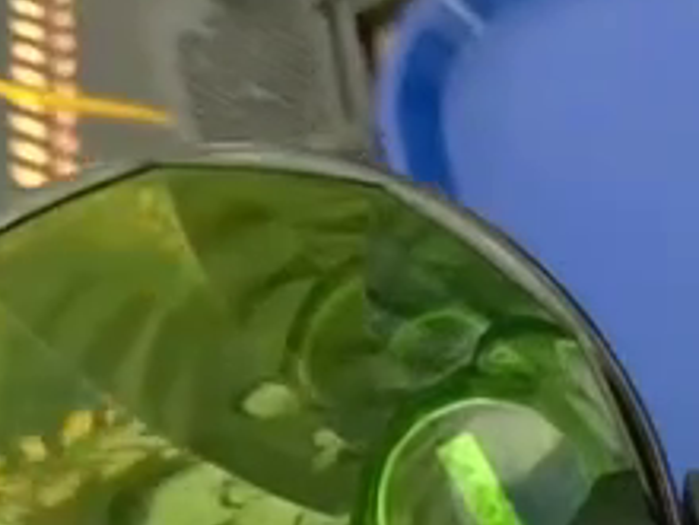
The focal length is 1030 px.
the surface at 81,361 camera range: 14.5 cm
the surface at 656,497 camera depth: 9.3 cm
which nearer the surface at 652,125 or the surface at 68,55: the surface at 652,125
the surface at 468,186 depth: 40.1 cm
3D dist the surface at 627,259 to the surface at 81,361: 24.1 cm
